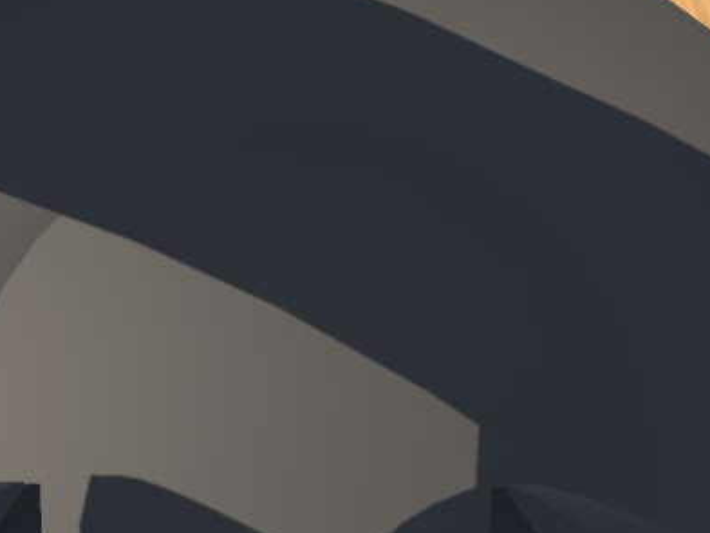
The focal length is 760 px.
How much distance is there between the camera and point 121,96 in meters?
0.152

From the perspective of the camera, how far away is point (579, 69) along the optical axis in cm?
16.5

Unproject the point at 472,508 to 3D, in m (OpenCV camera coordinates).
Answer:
(0.021, 0.045, 0.151)

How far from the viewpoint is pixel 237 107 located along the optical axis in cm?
15.9

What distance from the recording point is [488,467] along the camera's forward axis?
15.3 cm

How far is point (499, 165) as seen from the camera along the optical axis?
0.165 metres

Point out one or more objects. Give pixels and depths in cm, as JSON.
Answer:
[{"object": "plate", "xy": [304, 279], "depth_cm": 15.4}]

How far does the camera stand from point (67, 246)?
0.148m

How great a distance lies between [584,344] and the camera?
161 mm

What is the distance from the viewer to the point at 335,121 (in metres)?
0.162
